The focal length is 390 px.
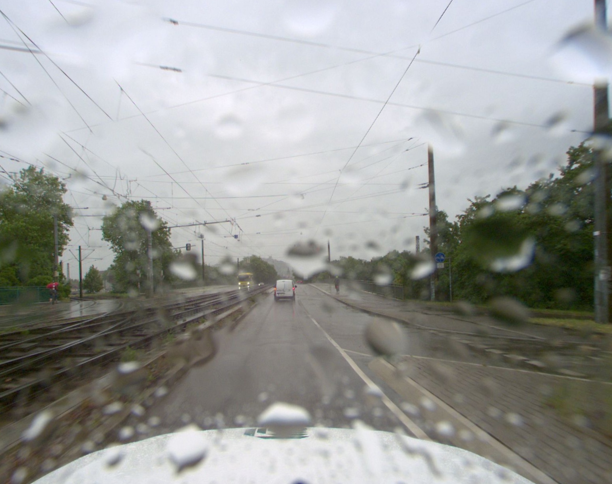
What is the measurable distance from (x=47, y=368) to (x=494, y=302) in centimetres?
2206

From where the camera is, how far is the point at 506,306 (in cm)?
2030

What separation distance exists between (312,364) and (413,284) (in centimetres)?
2184

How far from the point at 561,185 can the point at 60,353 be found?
25391mm

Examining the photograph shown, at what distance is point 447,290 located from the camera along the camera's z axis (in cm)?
2756

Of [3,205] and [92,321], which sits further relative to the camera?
[3,205]

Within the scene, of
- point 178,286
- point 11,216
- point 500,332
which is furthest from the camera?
point 178,286

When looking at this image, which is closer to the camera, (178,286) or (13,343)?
(13,343)

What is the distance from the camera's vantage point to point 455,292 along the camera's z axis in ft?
82.3

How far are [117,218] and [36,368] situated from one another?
5421cm

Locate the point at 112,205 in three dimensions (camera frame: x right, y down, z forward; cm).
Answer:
(-3082, -557, 5922)

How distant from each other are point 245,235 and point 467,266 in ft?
66.8

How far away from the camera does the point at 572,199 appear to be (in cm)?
2359

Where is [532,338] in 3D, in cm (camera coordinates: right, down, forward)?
(603, 260, 1076)

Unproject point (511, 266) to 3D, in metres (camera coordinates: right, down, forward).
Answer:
(10.65, 1.36, 21.27)

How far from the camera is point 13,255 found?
1306 inches

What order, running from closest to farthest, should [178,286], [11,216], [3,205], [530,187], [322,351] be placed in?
[322,351], [530,187], [3,205], [11,216], [178,286]

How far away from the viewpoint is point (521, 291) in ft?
70.3

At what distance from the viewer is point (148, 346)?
24.7 feet

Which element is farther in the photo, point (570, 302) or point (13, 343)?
point (570, 302)

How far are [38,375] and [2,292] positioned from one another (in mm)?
28484

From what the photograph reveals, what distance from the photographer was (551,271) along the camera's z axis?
66.1ft

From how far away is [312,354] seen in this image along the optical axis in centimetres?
803
